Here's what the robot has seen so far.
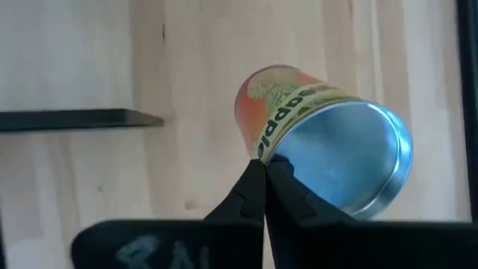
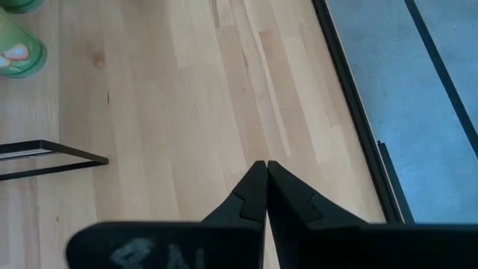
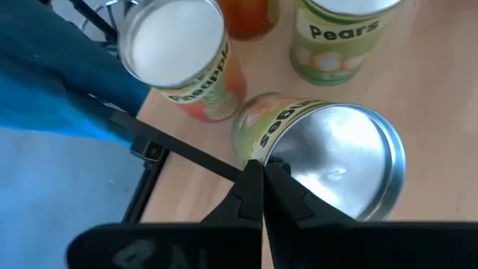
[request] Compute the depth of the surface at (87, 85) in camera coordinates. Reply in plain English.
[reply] Somewhere near 74 centimeters.
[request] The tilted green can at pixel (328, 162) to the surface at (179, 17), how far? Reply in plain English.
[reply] Roughly 12 centimeters in a straight line.
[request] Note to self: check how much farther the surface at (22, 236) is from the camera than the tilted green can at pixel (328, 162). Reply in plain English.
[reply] About 118 centimeters further away.
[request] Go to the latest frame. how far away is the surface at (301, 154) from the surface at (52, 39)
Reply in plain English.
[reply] That's roughly 74 centimeters.
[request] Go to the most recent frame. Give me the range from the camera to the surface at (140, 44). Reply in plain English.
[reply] Estimated at 15 centimeters.
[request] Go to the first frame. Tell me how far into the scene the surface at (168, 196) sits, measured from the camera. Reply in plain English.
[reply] I'd estimate 34 centimeters.
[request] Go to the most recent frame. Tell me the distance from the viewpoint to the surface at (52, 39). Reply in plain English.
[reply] It's roughly 61 centimeters from the lens.
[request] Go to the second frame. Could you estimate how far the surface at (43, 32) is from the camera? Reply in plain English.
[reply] Approximately 34 centimeters.
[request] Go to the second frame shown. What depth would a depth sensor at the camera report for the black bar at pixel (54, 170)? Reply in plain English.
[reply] 44 centimeters from the camera.
